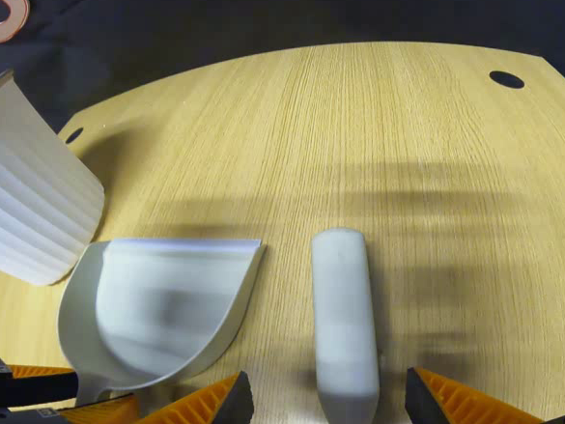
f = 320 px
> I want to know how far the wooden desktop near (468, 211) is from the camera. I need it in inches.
Roughly 8 inches.
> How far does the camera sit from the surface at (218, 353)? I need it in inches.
Roughly 7 inches.
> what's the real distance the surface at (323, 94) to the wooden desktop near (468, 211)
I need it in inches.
Roughly 8 inches.
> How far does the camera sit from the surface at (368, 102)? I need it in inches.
Roughly 12 inches.
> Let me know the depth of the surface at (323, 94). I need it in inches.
Roughly 13 inches.
